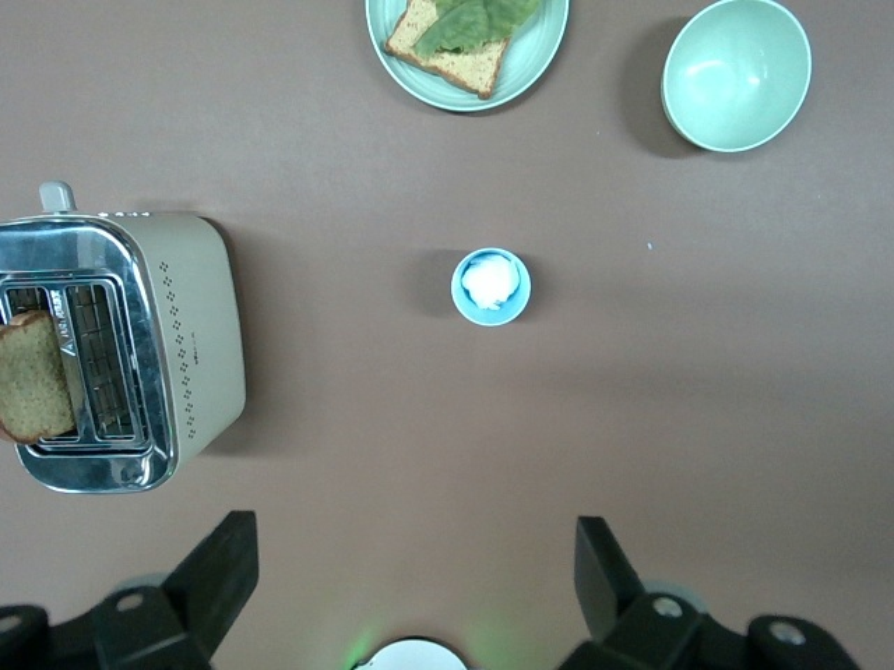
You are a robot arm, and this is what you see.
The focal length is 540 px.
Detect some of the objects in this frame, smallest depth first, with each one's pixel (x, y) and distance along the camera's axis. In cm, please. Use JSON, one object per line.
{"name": "silver toaster", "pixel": [143, 306], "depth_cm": 45.6}
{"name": "bread slice", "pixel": [35, 402], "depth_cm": 46.0}
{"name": "mint green bowl", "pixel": [738, 73], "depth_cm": 53.9}
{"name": "bread slice", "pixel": [477, 71], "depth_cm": 53.9}
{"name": "light green plate", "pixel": [535, 45], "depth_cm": 54.2}
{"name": "small blue bowl", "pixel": [516, 304], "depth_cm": 55.9}

